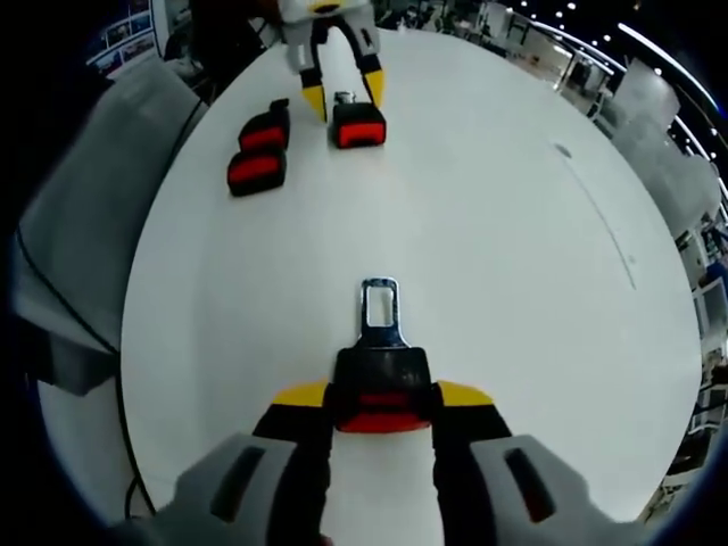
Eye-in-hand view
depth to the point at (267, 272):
16 cm.
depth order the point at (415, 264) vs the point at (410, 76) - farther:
The point at (410, 76).
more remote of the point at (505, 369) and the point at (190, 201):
The point at (190, 201).
